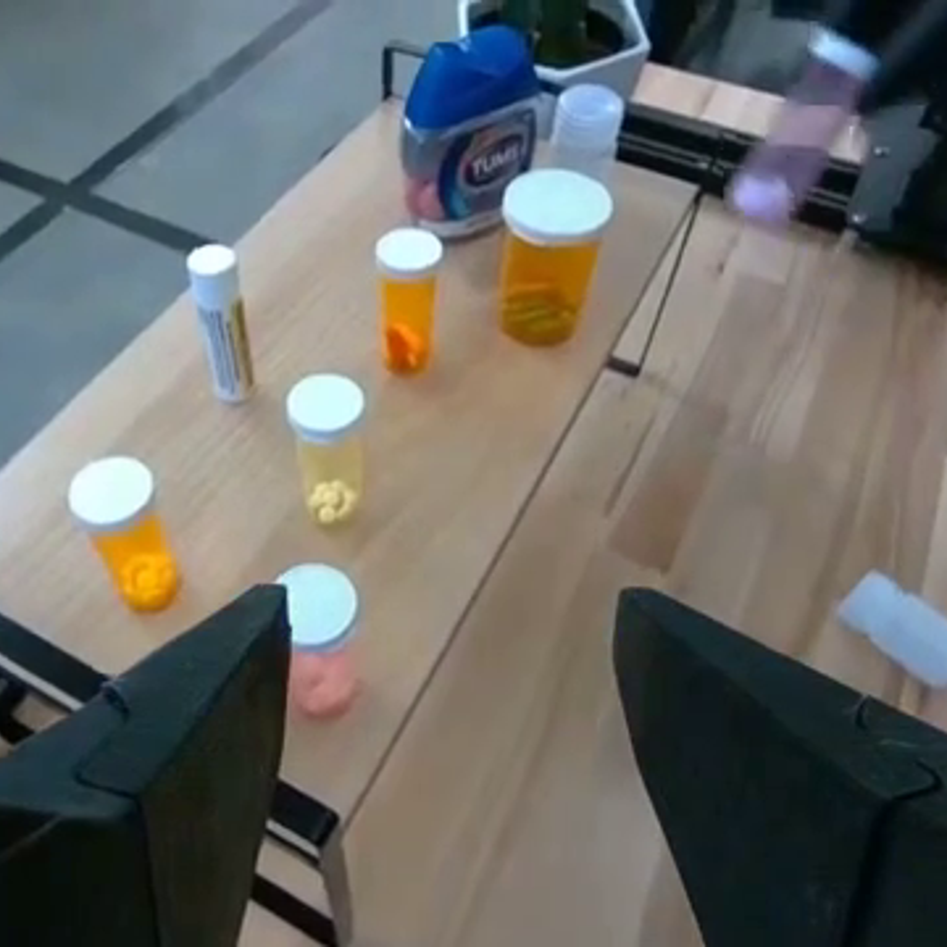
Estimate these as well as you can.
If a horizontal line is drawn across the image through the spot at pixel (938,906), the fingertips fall above it.
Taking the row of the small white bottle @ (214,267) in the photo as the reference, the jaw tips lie below it.
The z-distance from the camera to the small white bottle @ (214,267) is 323 millimeters.
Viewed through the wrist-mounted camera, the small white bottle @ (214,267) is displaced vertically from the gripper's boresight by 21 millimeters up.
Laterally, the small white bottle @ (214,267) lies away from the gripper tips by 79 millimeters left.
